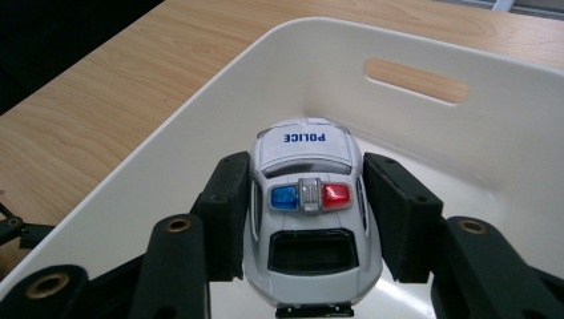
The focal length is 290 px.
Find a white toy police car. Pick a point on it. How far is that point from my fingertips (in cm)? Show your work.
Where the fingertips would meet: at (304, 181), depth ≈ 11.2 cm
White toy police car: at (311, 259), depth ≈ 7.8 cm
Ahead = object depth - fingertip depth = 7.8 - 11.2 = -3.4 cm
Right of the fingertips ≈ -0.1 cm
Down from the fingertips ≈ 1.9 cm
Total distance = √(ahead² + right² + down²) = √((-3.4)² + (-0.1)² + 1.9²) = 3.9 cm
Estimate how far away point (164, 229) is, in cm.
6.8
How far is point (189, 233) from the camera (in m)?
0.067
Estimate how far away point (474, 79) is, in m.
0.176
